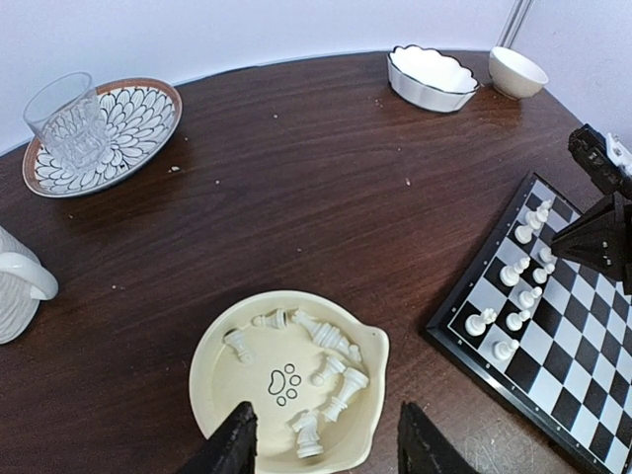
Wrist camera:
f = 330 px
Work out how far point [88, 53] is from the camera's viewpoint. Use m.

0.318 m

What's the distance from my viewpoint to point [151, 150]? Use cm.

31.8 cm

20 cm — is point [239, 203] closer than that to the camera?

no

